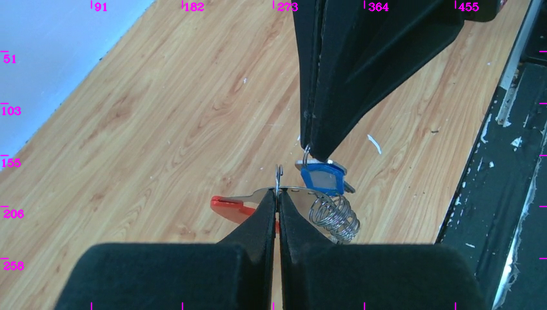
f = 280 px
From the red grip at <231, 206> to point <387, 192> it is 0.247 meters.
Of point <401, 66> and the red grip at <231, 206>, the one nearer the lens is point <401, 66>.
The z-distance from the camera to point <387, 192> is 0.351 meters.
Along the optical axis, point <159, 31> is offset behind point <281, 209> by 0.484 meters.
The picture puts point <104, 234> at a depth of 0.418 meters.
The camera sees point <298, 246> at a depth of 0.074 meters.
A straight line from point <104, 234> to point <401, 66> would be 0.464 meters long.
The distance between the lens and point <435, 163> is 0.352 meters.
